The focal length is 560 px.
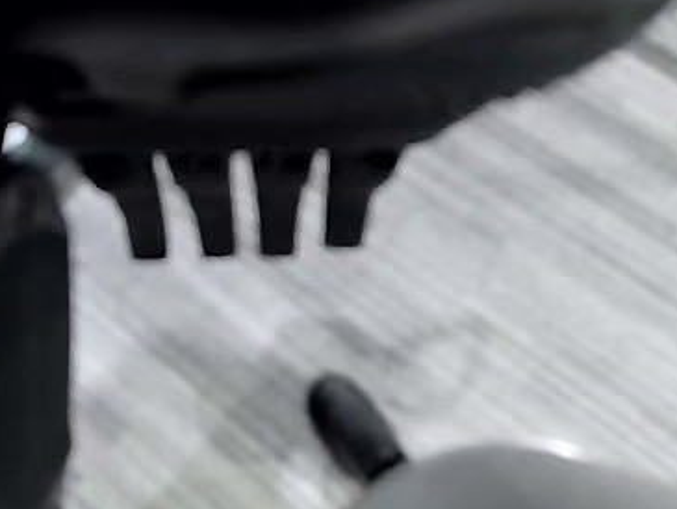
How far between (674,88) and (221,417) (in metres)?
0.607

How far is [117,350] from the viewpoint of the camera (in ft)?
1.876

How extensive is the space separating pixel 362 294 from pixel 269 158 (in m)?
0.505

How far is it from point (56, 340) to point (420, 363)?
527 mm

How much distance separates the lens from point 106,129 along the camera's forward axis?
7.1 cm

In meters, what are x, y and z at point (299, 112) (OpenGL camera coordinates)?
(-0.005, 0.018, -0.070)

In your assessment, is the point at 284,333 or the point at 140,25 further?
the point at 284,333

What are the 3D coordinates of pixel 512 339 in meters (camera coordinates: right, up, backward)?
(0.173, -0.085, -0.586)

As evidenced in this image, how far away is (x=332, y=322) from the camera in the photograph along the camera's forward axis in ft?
1.928

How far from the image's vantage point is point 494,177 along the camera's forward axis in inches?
25.07

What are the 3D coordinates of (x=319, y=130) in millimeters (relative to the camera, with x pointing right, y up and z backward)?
(-3, 17, -77)

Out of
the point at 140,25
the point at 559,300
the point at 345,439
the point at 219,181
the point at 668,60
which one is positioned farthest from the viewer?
the point at 668,60

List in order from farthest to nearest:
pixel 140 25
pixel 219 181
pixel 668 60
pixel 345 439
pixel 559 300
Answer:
pixel 668 60 > pixel 559 300 > pixel 345 439 > pixel 219 181 > pixel 140 25

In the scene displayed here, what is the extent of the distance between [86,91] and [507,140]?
0.636 meters

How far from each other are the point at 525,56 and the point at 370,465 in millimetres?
491

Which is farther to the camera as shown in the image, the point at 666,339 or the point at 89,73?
the point at 666,339

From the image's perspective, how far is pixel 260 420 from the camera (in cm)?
55.8

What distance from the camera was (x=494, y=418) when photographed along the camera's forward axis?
1.850 ft

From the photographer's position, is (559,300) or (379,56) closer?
(379,56)

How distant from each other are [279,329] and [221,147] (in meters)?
0.514

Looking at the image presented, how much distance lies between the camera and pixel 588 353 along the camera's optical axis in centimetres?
58.3

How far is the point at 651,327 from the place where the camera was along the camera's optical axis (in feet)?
1.942

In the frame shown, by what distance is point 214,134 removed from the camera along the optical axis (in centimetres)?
7.6
